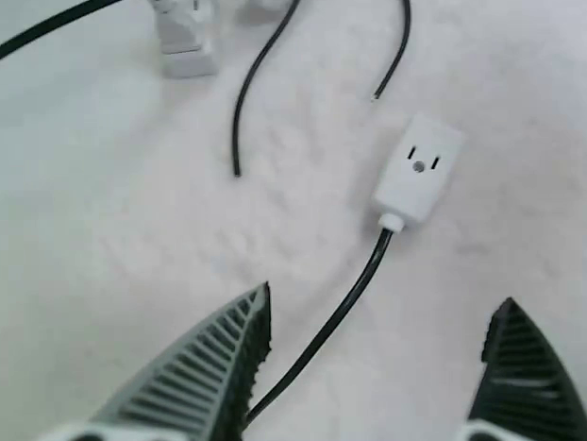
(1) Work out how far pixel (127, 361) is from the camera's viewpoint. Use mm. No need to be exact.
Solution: 232
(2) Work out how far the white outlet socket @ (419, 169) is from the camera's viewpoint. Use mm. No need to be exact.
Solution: 221
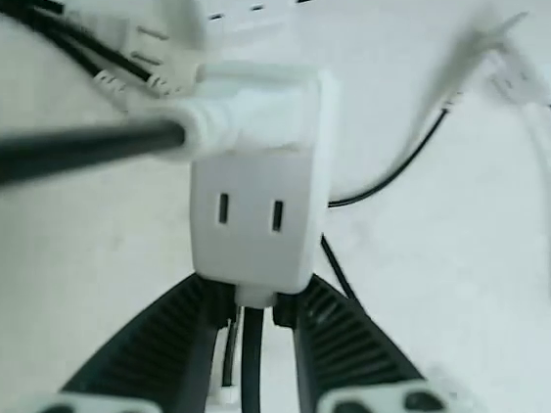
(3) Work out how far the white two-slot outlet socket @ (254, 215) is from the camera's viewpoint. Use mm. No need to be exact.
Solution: 105
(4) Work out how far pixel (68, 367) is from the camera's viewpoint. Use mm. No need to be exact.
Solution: 212
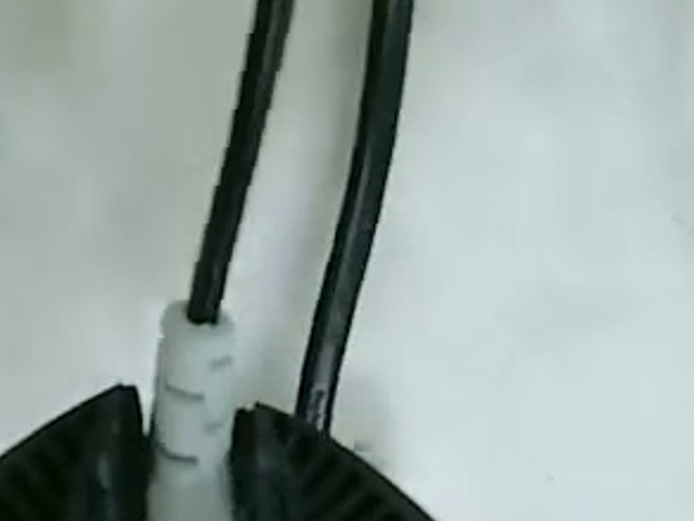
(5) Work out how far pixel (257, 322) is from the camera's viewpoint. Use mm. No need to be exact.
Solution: 150
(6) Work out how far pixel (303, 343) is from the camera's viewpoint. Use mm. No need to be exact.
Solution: 152
